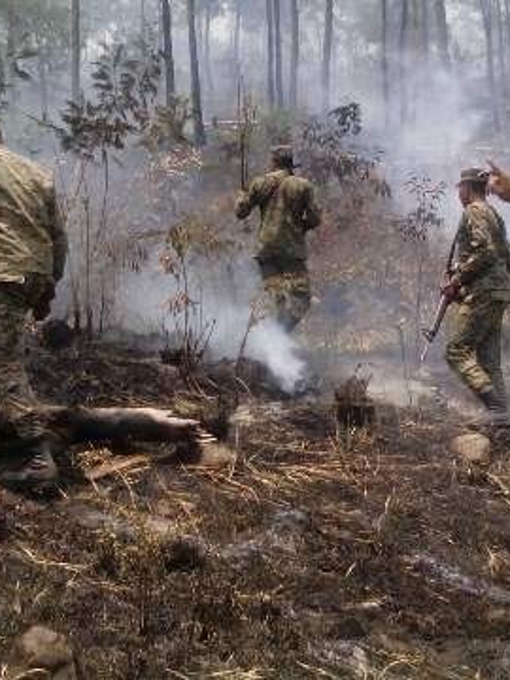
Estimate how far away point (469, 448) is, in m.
5.586
